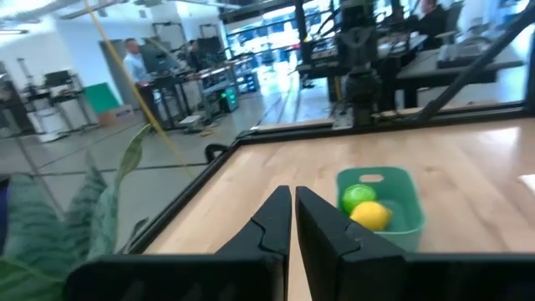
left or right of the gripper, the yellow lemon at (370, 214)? Right.
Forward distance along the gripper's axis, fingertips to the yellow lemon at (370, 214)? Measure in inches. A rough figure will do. 8 inches.
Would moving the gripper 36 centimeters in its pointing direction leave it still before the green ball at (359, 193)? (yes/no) No.
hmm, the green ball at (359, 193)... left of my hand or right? Right.
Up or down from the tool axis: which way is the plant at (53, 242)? Down.
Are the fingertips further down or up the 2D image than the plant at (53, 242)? Up.
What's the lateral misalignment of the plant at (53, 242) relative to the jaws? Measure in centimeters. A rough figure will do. Left: 16 centimeters.
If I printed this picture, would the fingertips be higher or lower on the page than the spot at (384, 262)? Higher.
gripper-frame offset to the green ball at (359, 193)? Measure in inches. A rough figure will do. Right: 5 inches, down: 5 inches, forward: 10 inches.
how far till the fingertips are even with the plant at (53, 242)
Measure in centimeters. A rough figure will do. 5 centimeters.
